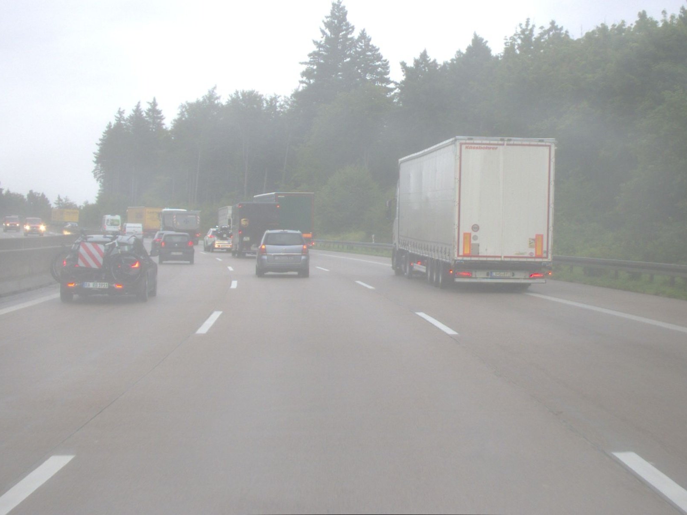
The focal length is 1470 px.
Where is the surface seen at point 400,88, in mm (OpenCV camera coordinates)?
(1422, -4192, 36650)

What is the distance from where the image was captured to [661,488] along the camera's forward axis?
29.4ft

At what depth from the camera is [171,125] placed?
28.6 meters

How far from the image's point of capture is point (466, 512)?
8.19m

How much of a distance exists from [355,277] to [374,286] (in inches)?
20.4

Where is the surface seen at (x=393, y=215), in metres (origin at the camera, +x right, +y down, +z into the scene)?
(1.25, -1.05, 36.66)

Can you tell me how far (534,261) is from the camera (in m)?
36.6

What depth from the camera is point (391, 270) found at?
36605 millimetres

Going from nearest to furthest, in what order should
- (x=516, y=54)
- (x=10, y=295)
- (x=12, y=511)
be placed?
(x=12, y=511), (x=10, y=295), (x=516, y=54)

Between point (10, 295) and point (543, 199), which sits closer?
point (10, 295)

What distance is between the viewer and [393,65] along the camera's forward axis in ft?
119

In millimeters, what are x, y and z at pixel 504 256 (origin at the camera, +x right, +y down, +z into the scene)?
(4015, -29, 36539)

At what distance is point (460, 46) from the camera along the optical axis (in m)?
36.3

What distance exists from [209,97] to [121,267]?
12.2ft

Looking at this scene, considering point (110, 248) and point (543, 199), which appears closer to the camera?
point (110, 248)

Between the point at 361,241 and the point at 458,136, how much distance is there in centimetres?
355

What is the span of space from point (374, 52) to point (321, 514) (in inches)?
1137

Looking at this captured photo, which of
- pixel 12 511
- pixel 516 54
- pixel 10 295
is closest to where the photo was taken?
pixel 12 511

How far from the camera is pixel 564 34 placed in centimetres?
3613

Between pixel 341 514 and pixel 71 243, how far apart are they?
21103 millimetres

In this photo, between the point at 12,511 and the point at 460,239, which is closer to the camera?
the point at 12,511

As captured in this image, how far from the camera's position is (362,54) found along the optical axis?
119ft

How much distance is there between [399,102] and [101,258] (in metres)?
10.7
